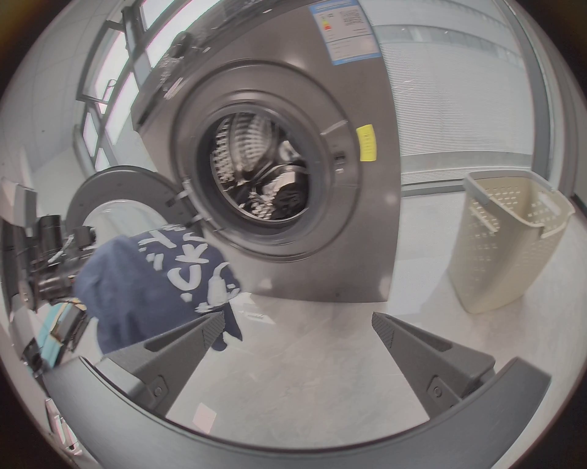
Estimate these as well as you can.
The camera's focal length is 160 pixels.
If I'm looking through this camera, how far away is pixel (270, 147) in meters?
0.523m
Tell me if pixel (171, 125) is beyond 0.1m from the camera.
Yes
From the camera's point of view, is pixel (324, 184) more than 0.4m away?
No
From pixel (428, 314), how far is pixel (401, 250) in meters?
0.301m
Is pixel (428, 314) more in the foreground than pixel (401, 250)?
Yes
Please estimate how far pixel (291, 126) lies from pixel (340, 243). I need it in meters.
0.252m
